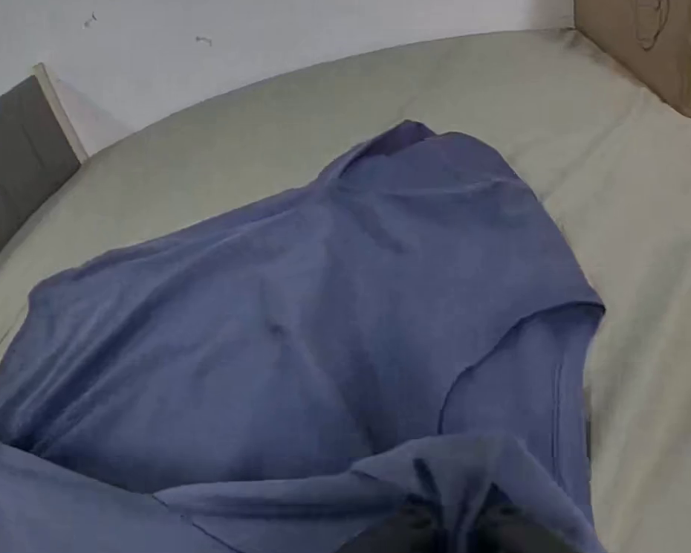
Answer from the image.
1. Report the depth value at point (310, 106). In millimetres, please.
707 mm
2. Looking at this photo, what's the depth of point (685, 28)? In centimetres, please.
33.9 cm
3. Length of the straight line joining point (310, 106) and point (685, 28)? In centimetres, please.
58.5 cm
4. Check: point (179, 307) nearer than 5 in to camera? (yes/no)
No
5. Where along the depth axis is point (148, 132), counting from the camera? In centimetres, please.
109.6 cm
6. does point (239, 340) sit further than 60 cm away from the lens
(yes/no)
No
